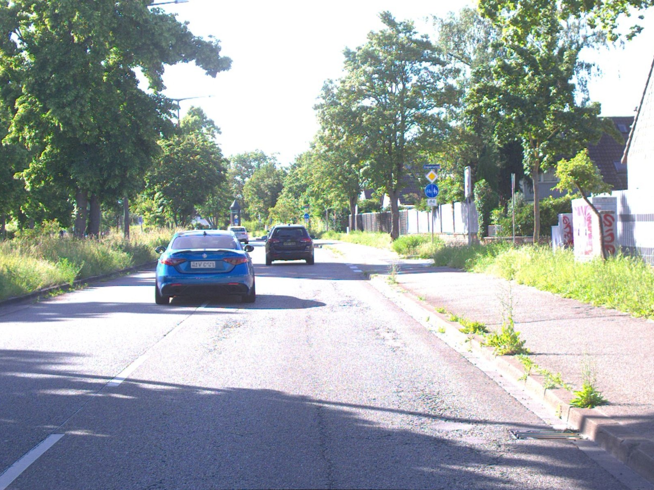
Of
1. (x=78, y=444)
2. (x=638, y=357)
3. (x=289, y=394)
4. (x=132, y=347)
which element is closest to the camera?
(x=78, y=444)

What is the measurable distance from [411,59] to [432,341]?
52.0 meters

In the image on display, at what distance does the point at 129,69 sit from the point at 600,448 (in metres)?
42.3

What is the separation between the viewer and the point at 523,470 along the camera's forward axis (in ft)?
28.9

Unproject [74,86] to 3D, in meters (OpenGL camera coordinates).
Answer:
(-8.58, 5.36, -47.46)

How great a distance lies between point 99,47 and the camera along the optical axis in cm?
4936

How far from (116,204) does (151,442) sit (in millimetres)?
41182

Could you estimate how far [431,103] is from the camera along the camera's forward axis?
67.6 m

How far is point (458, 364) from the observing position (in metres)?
15.1

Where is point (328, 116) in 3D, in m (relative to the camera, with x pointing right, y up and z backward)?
(0.08, 6.45, -70.56)

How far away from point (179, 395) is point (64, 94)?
36.4 metres

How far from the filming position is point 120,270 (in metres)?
40.9

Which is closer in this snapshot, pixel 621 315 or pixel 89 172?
pixel 621 315

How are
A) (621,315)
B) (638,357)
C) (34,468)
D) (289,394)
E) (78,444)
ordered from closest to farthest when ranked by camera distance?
(34,468) → (78,444) → (289,394) → (638,357) → (621,315)

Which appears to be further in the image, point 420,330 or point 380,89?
point 380,89

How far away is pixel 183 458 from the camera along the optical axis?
9.11 m

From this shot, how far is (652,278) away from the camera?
21750 mm

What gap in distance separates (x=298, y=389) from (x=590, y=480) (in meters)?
4.81

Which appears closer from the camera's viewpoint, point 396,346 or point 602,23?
point 396,346

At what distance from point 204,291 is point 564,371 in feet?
42.6

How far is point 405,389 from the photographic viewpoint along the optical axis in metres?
13.0

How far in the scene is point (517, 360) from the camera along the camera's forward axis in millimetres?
14331

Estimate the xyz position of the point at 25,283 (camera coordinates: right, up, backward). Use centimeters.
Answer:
(-617, -78, -2867)
